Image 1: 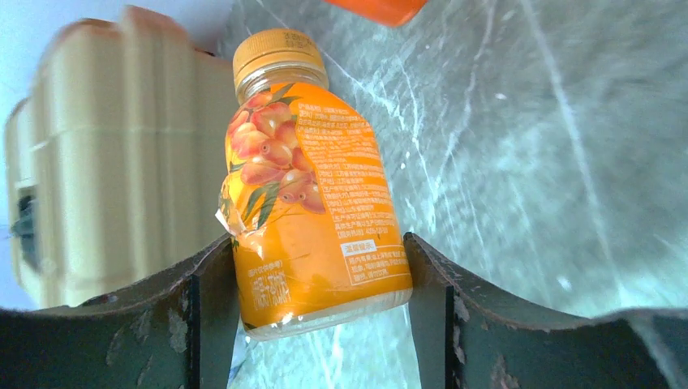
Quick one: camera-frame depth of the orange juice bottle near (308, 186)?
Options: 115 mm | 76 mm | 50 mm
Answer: 115 mm
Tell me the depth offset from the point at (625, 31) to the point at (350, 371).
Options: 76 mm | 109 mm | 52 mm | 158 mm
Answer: 158 mm
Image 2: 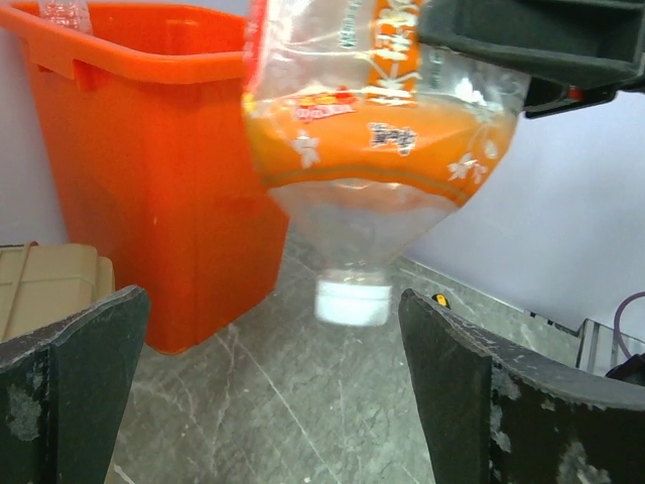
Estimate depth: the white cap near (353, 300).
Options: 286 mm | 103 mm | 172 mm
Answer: 172 mm
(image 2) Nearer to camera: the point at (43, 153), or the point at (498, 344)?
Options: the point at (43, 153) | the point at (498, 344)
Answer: the point at (498, 344)
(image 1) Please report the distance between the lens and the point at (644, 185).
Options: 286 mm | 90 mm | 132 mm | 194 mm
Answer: 194 mm
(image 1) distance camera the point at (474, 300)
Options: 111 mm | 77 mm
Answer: 77 mm
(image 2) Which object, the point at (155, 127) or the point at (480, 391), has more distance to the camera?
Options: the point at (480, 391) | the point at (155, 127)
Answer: the point at (155, 127)
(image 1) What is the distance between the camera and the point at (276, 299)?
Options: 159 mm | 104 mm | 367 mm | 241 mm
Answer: 104 mm
